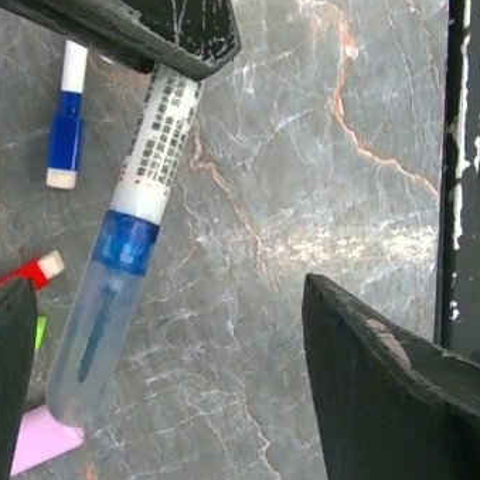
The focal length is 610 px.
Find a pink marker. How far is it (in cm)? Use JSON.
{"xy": [47, 439], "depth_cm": 27.1}
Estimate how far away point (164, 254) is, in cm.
27.8
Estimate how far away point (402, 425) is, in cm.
8.3
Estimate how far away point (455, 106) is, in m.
0.273
